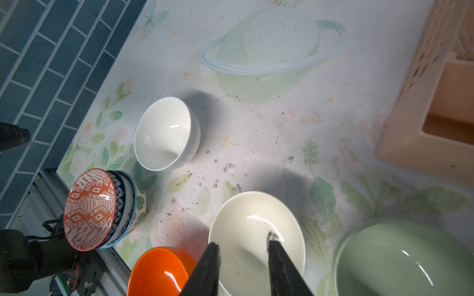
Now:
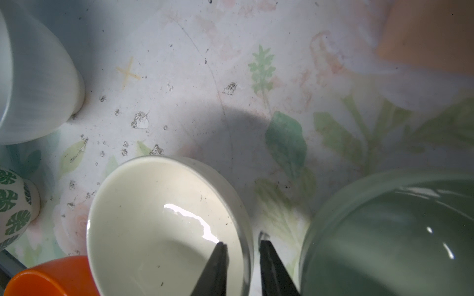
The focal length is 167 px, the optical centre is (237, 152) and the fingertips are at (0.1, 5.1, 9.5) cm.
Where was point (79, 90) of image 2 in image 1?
[198, 146]
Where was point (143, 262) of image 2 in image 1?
[228, 256]
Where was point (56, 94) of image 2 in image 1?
[193, 148]
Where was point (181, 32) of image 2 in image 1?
[263, 125]
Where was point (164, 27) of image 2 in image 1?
[253, 121]
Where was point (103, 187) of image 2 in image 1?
[226, 203]
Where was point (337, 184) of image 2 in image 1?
[355, 226]
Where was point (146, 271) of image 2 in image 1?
[227, 264]
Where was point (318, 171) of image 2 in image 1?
[343, 216]
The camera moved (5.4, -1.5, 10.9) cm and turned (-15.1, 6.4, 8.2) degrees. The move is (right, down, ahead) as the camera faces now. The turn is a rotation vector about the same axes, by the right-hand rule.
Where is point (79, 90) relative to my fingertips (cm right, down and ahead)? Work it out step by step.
Match in image 1: (198, 146)
Lens distortion: small
Without the rotation = (198, 146) rotated by (15.1, -6.4, -8.2) degrees = (172, 107)
Parallax in x = 172 - 79 = 93 px
Pixels from centre = 172 - 237 = -65 px
Depth = (focal length * move right - pixels from centre * move ahead) / parallax = (167 * 5.4 - (-65) * 10.9) / 93 = (901.8 - (-708.5)) / 93 = 1610.3 / 93 = 17.3 cm
Right of the camera ~ -16.5 cm
Down from the camera ~ -6.1 cm
Offset = (right, down, depth) - fingertips = (-16.5, -6.1, 17.3) - (0.1, 5.1, 9.5) = (-16.6, -11.2, 7.8) cm
Between the fingers? no
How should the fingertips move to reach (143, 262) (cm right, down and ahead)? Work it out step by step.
Match in image 1: (228, 256)
Lens distortion: small
Without the rotation = (228, 256) rotated by (15.1, -6.4, -8.2) degrees = (222, 204)
Parallax in x = 222 - 143 = 79 px
Pixels from centre = 222 - 237 = -15 px
Depth = (focal length * move right - pixels from centre * move ahead) / parallax = (167 * 5.4 - (-15) * 10.9) / 79 = (901.8 - (-163.5)) / 79 = 1065.3 / 79 = 13.5 cm
Right of the camera ~ -7.7 cm
Down from the camera ~ 8.3 cm
Offset = (right, down, depth) - fingertips = (-7.7, 8.3, 13.5) - (0.1, 5.1, 9.5) = (-7.8, 3.2, 4.0) cm
Between the fingers? no
